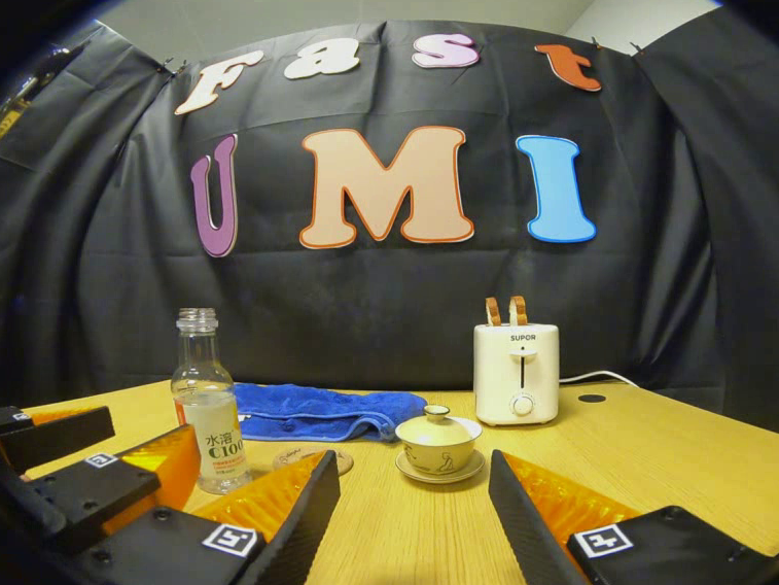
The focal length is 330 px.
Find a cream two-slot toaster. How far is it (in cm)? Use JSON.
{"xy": [517, 374], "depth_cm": 45.6}
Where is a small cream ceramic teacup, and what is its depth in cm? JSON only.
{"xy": [437, 441], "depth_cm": 29.0}
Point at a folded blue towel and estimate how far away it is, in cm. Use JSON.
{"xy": [316, 415], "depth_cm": 44.2}
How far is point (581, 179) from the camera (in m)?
0.644
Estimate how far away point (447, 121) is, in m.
0.649
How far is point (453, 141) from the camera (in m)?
0.648
